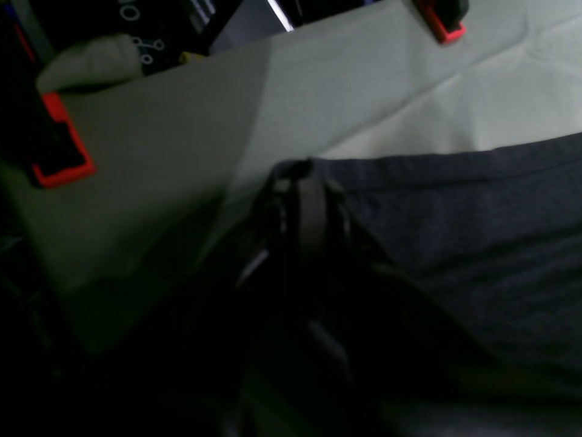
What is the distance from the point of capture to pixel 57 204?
0.624ft

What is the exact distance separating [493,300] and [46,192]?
12.29 inches

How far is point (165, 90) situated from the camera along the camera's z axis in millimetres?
225

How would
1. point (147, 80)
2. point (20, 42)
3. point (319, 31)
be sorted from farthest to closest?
point (319, 31) > point (147, 80) > point (20, 42)

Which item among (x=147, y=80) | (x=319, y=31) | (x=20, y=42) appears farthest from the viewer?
(x=319, y=31)

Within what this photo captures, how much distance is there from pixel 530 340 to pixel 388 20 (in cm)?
29.5

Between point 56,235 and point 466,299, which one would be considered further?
point 466,299

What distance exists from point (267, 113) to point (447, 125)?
0.160 metres

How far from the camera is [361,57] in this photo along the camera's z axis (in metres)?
0.277

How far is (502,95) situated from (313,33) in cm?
19.5

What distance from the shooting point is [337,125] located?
0.837ft

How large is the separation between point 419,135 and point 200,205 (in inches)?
7.36

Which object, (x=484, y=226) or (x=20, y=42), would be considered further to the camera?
(x=484, y=226)

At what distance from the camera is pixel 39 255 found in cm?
18.3

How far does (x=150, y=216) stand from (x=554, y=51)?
448mm

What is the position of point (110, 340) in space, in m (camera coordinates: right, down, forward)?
(-0.098, 0.066, 0.180)

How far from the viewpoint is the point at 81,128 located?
0.205 meters

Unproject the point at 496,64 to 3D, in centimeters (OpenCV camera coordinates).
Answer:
(20.5, -15.4, 32.3)

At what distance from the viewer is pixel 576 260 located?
11.19 inches

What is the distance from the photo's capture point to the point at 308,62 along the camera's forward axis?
0.858ft

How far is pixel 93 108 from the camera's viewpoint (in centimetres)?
21.0

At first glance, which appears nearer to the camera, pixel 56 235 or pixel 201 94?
pixel 56 235

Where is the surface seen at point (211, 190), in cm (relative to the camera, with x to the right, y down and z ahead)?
(-5.2, -1.8, 21.7)
